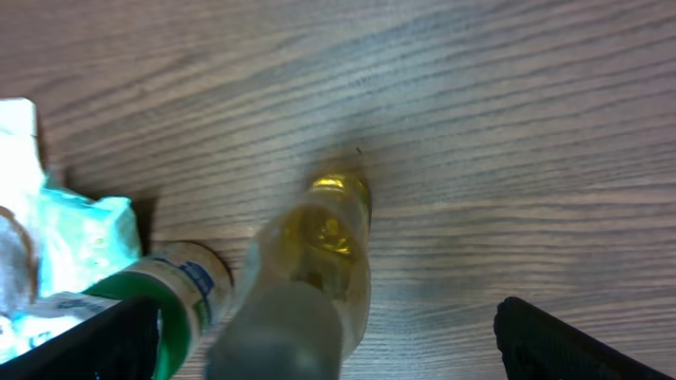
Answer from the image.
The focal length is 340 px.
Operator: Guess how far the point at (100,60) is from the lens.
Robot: approximately 0.234 m
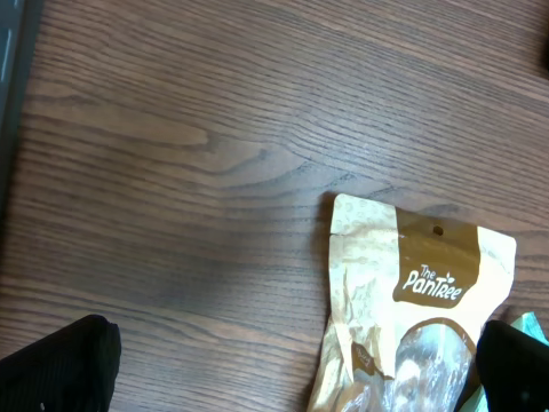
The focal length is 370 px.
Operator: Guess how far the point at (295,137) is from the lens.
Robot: approximately 0.251 m
